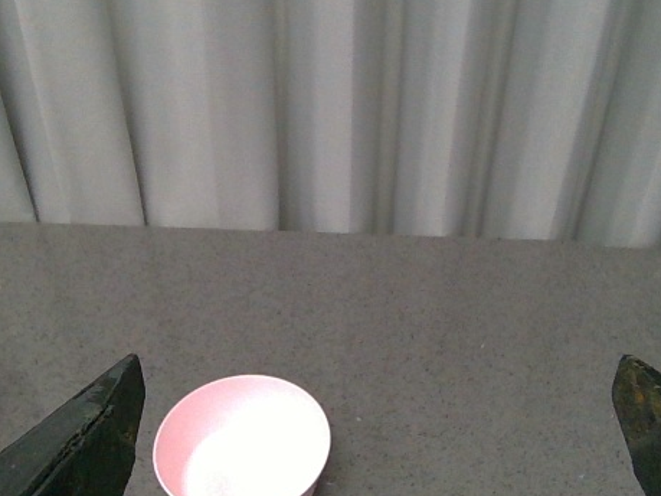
What distance separates the point at (46,77) from the camera (meters)?

About 0.628 m

In terms of distance to the camera, which is greater: the point at (543,473) or the point at (445,185)?

The point at (445,185)

How long would a straight line from the point at (589,320) to the point at (46,77) be (meters)?

About 0.642 m

How far does the point at (606,255) lie from the point of view of this shot (meters)?

About 0.707 m

How far off is the point at (23,280) from whoever took this picture (meters)?

About 0.639 m

Quick one: the point at (333,127) or the point at (589,320), which is farther out from the camera?

The point at (333,127)

Report the point-to-point distance between the point at (445,185) and the point at (606,255). Measure in meters.

About 0.215 m

